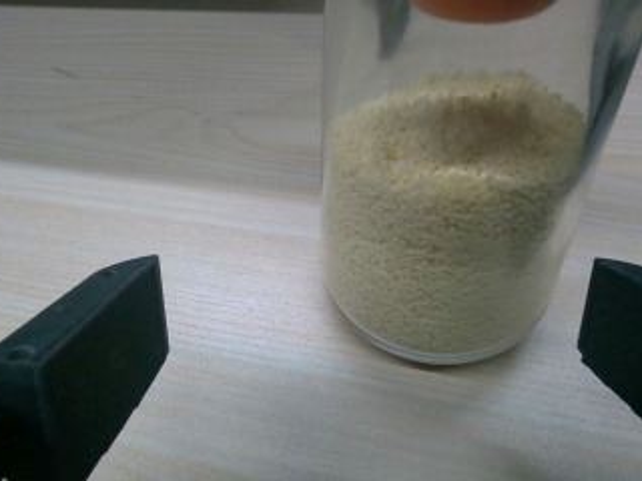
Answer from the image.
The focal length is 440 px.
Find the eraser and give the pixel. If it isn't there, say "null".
null
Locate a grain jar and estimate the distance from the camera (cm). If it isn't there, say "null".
(452, 201), 5.9cm
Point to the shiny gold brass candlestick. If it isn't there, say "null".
null
